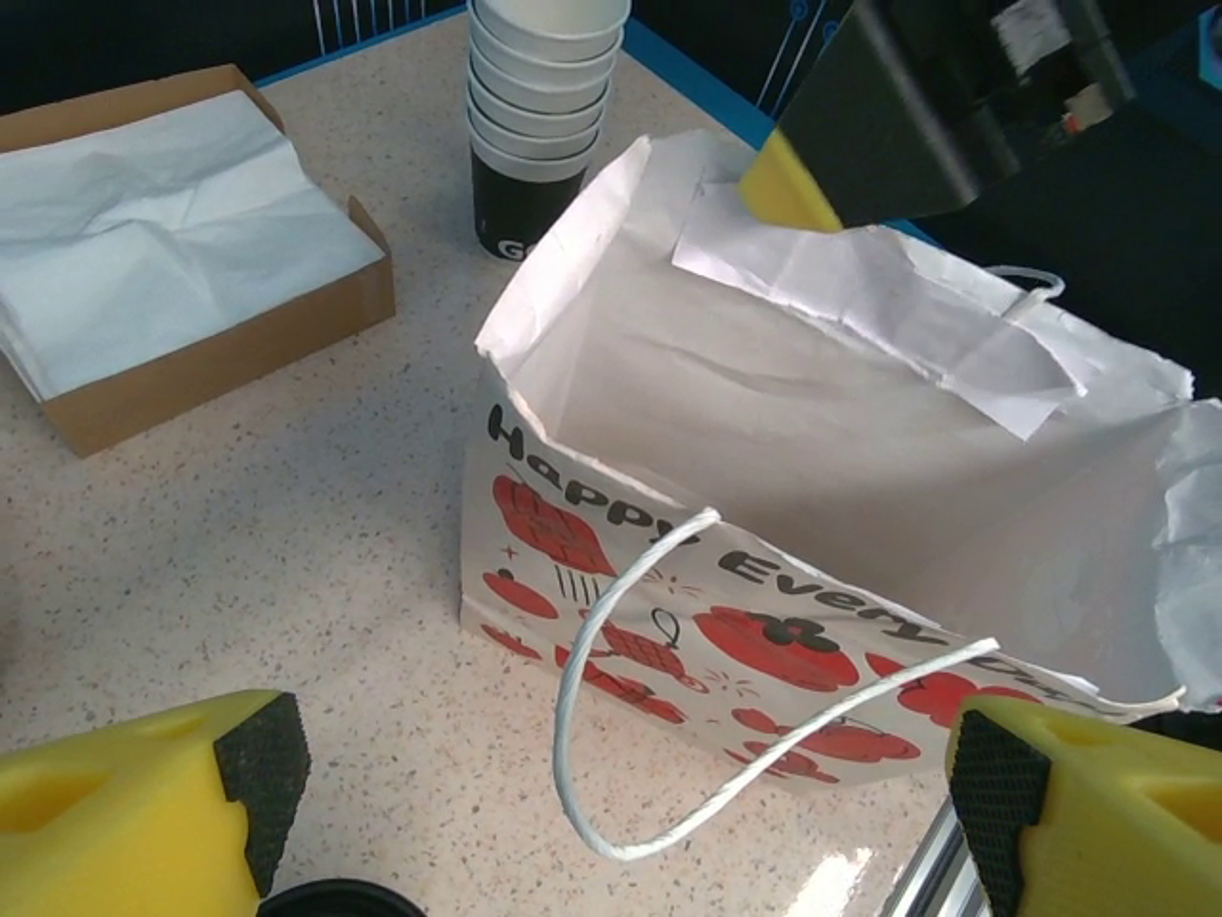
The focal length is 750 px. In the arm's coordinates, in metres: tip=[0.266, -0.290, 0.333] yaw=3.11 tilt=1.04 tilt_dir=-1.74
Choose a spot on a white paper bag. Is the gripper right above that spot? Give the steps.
White paper bag: pixel (940, 467)
Spot straight below the gripper: (474, 861)
Offset right in the image ≈ 0.161 m
Offset up in the image ≈ 0.135 m
Image right, in the arm's axes = (cos(yaw), sin(yaw)) = (cos(3.11), sin(3.11)) = (-1.000, 0.032)
Image up, in the arm's axes = (-sin(yaw), cos(yaw)) = (-0.032, -1.000)
Move = offset right × image right + offset up × image up = 0.161 × (-1.000, 0.032) + 0.135 × (-0.032, -1.000) = (-0.165, -0.130) m
Goal = tip + move = (0.266, -0.290) + (-0.165, -0.130) = (0.101, -0.420) m
Distance to move = √((-0.165)² + (-0.130)²) = 0.210 m
Lined up (within 0.02 m)? 0.210 ≥ 0.02, so no
